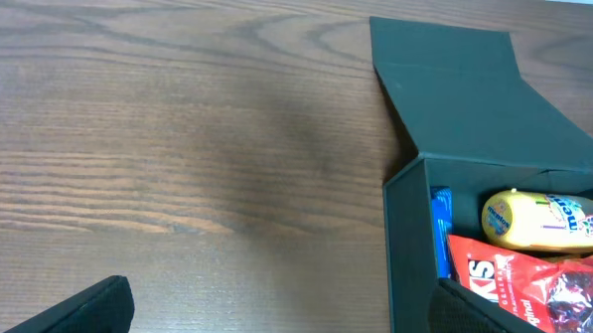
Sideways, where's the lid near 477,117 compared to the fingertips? Estimate: 20.7 centimeters to the right.
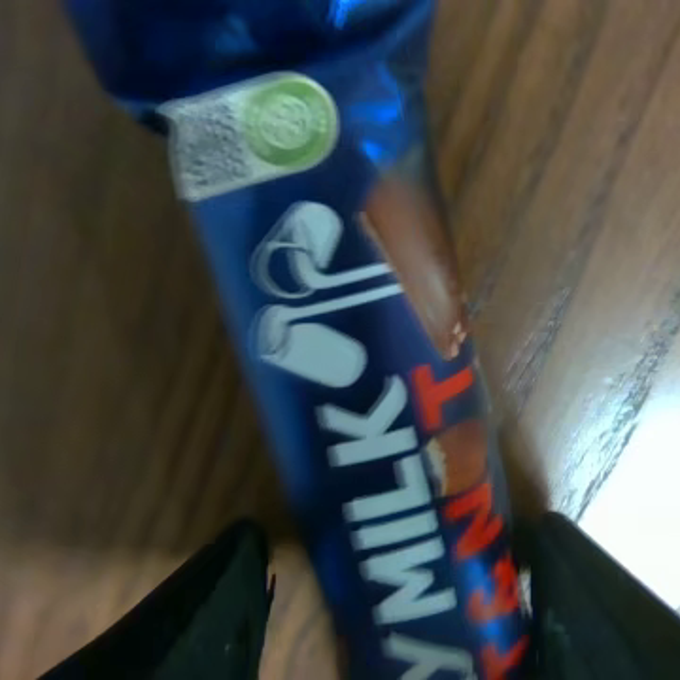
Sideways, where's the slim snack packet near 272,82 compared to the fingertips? Estimate: 1.2 centimeters to the left.
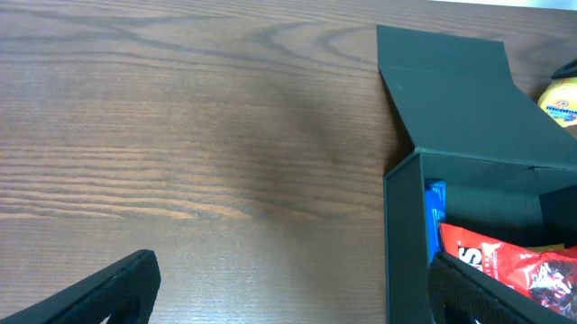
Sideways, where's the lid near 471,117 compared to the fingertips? Estimate: 20.1 centimeters to the right.
